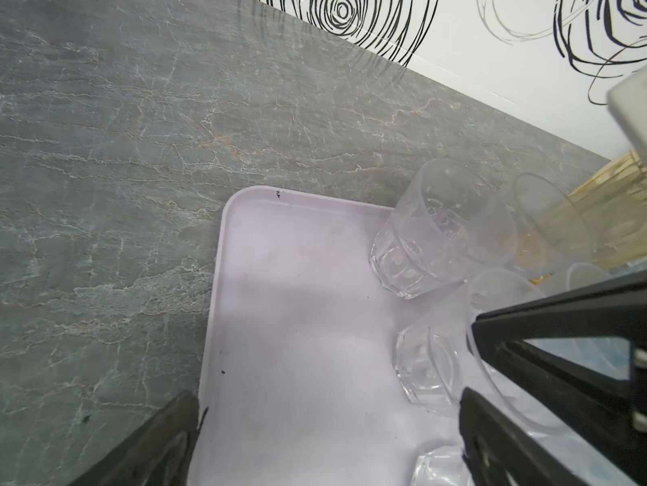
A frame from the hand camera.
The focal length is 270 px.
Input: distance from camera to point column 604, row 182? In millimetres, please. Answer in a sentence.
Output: Point column 604, row 182 appears at a camera distance of 230 mm.
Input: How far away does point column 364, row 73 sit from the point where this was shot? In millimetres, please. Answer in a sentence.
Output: The camera sees point column 364, row 73 at a depth of 419 mm.
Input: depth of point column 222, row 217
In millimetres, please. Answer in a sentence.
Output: Point column 222, row 217 has a depth from the camera of 211 mm.
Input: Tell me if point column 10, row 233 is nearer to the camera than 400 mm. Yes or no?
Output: yes
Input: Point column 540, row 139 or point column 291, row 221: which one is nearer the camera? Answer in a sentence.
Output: In this photo, of point column 540, row 139 and point column 291, row 221, the one closer to the camera is point column 291, row 221.
